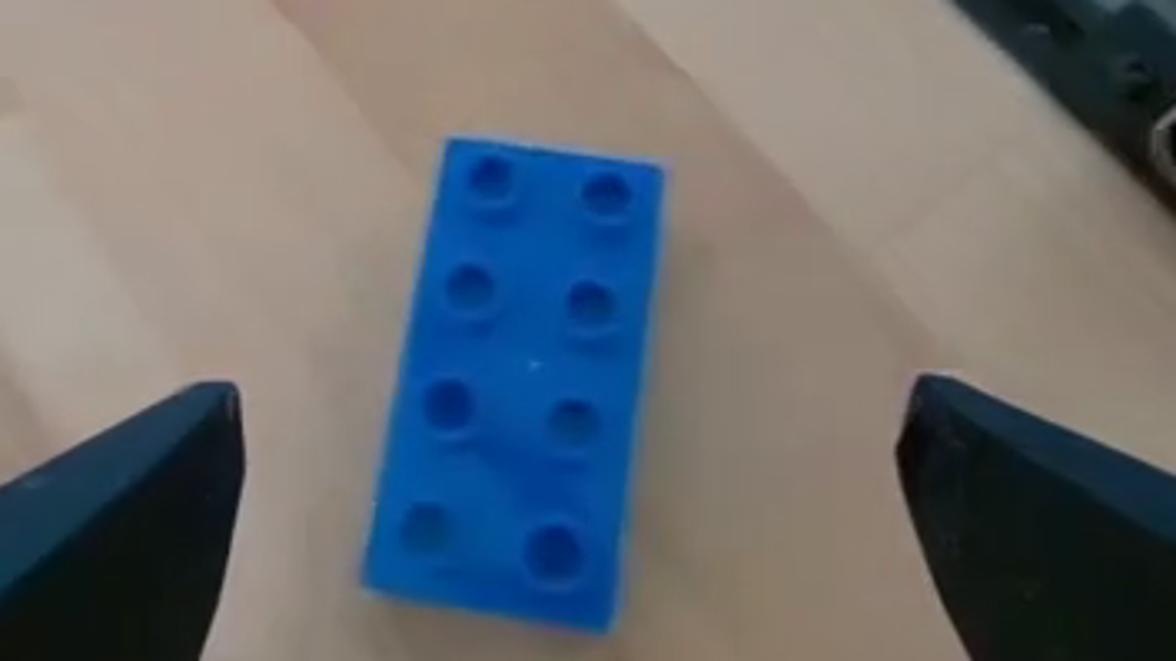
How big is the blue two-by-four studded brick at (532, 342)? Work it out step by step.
Real size ≈ 6.2 cm
Edge pixels: (486, 608), (565, 153)
Apparent size = √((565 - 486)² + (608 - 153)²) = 462 px
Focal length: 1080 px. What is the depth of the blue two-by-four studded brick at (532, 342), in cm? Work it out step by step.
Distance = focal length × real size / apparent size = 1080 × 6.2 / 462 = 14.5 cm
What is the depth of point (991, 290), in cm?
16.2
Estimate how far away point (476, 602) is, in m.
0.132
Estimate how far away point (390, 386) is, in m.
0.160
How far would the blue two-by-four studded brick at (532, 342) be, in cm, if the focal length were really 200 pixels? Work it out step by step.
Distance = focal length × real size / apparent size = 200 × 6.2 / 462 = 2.7 cm
